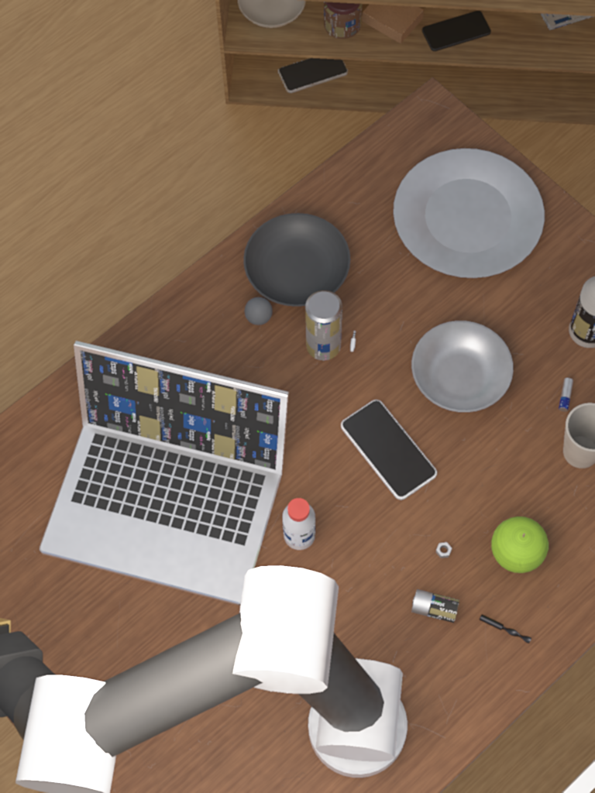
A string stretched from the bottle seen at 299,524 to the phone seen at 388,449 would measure 0.2 m.
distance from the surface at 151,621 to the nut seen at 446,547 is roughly 0.4 m
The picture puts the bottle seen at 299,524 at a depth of 2.0 m.
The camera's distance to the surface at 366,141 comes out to 2.3 m.
